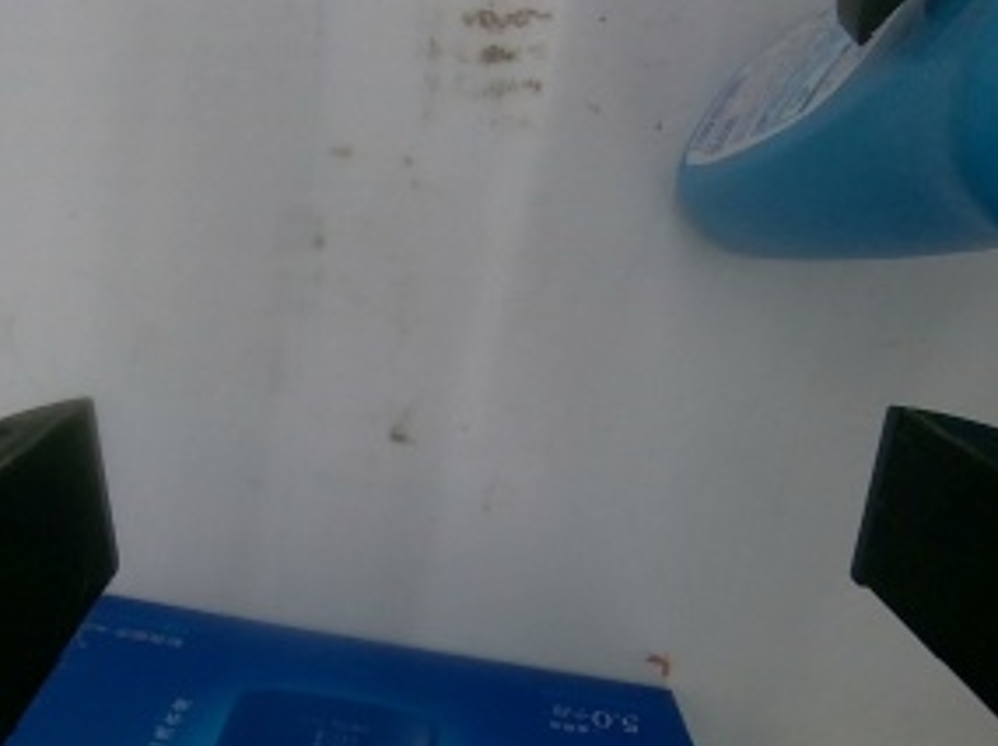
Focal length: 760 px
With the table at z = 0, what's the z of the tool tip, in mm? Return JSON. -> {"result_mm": 164}
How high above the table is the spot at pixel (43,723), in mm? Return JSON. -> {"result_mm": 81}
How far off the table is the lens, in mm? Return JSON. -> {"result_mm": 273}
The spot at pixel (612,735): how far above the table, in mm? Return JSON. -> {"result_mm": 39}
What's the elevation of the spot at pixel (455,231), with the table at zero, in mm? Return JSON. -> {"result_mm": 0}
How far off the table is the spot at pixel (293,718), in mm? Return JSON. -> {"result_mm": 58}
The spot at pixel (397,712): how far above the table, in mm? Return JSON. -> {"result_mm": 46}
